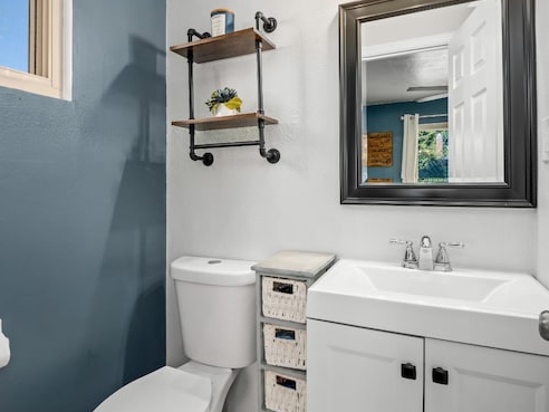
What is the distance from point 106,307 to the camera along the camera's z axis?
1541 mm

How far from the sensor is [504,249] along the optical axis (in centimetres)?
131

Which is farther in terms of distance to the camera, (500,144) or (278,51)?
(278,51)

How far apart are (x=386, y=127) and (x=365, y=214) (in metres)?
0.35

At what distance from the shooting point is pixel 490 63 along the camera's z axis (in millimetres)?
1276

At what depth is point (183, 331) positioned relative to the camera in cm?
161

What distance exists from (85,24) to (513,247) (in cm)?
178

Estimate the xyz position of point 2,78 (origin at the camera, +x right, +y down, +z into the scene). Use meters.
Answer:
(-0.87, -0.41, 1.15)

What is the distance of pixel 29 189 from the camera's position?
122 centimetres

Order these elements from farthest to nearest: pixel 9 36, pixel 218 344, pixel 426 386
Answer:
pixel 218 344, pixel 9 36, pixel 426 386

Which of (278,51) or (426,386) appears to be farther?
(278,51)

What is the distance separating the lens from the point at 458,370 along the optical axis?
3.25 feet

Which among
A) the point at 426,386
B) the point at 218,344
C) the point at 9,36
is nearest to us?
the point at 426,386

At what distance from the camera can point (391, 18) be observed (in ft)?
4.60

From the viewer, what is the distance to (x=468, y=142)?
132 centimetres

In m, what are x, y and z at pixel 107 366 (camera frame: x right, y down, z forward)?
(-0.69, 0.66, 1.55)

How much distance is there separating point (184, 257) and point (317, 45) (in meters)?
1.12

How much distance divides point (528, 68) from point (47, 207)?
5.51ft

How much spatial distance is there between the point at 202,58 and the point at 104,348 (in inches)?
52.7

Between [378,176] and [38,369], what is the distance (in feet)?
4.54

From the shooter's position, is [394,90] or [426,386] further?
[394,90]

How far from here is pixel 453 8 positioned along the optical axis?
4.33 feet

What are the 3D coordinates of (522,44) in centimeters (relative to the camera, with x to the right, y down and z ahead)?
(81, -53, 122)
